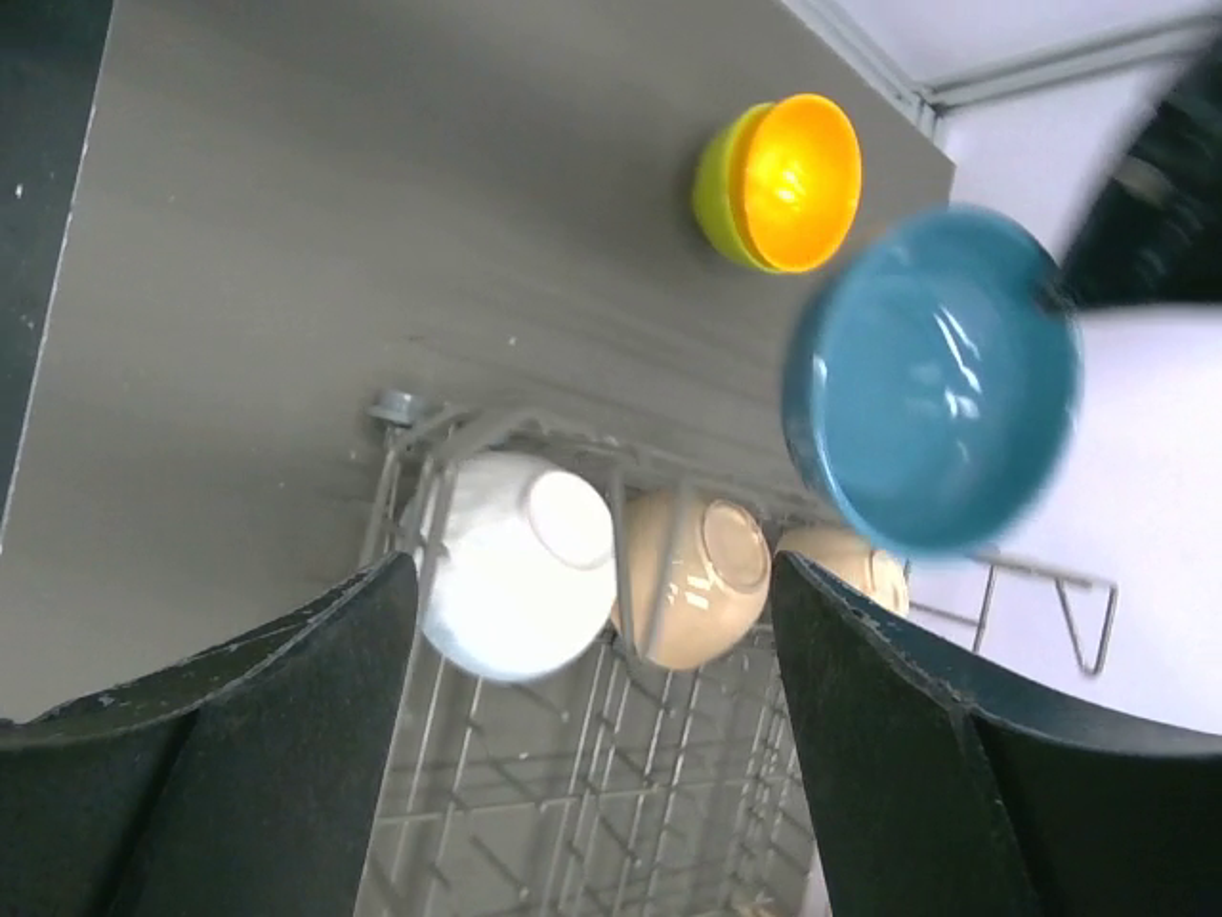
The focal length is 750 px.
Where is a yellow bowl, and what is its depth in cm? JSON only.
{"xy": [799, 195], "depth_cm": 52.8}
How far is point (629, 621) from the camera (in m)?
0.425
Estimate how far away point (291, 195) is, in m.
0.370
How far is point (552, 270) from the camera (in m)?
0.471
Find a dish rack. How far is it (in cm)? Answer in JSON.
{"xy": [617, 784], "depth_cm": 56.1}
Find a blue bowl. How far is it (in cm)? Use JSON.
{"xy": [930, 381], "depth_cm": 28.5}
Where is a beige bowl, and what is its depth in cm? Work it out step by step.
Pixel: (715, 591)
Opposite edges: (694, 495), (705, 661)
Span in the image = sqrt((705 - 694)^2 + (661 - 495)^2) = 166 px
True span: about 10.0 cm
Distance = focal length * true span / span in the image = 750 * 10.0 / 166 = 45.2 cm
